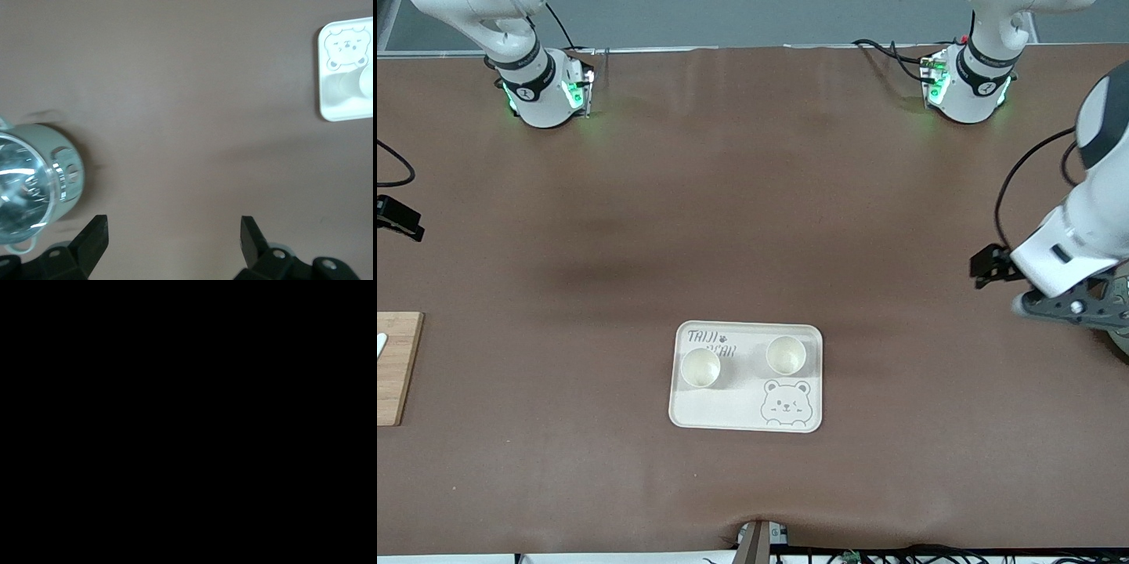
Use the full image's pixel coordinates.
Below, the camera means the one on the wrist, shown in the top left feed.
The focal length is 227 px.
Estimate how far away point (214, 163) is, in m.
0.568
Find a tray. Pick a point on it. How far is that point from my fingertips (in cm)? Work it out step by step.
Where the fingertips would meet: pixel (174, 227), depth ≈ 16.4 cm
Tray: pixel (344, 110), depth ≈ 53.4 cm
Forward = object depth - fingertip depth = 53.4 - 16.4 = 37.0 cm
Right of the fingertips ≈ 38.2 cm
Down from the fingertips ≈ -13.7 cm
Total distance = √(forward² + right² + down²) = √(37.0² + 38.2² + (-13.7)²) = 54.9 cm
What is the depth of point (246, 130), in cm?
55.3
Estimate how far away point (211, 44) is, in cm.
52.6
